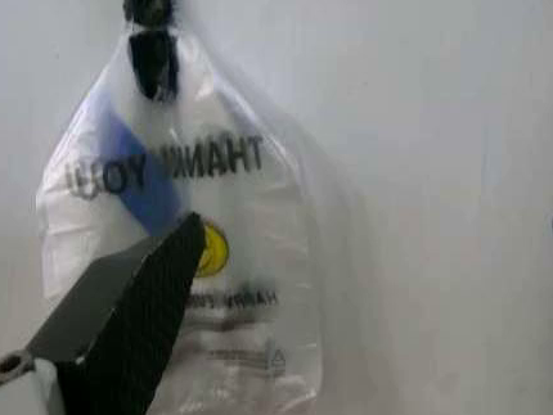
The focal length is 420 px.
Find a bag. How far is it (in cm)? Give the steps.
Pixel: (161, 144)
Opposite edges: (37, 196), (301, 172)
Size in pixels = sqrt((301 - 37)^2 + (196 - 172)^2) = 265 px
True size: about 30.0 cm
Depth = focal length * true size / size in pixels = 420 * 30.0 / 265 = 47.5 cm
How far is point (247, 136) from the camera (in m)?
0.48
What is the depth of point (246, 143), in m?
0.48
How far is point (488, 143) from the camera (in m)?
0.52
